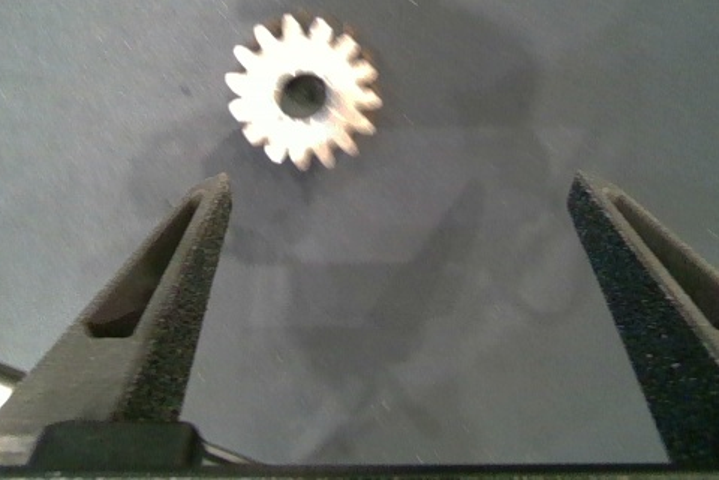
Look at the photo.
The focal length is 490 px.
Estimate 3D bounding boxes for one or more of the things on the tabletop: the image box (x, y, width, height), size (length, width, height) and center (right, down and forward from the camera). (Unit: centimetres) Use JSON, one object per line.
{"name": "metal gear", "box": [225, 14, 157, 157], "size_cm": [4.0, 4.0, 2.4], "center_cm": [-1.6, -4.6, 14.3]}

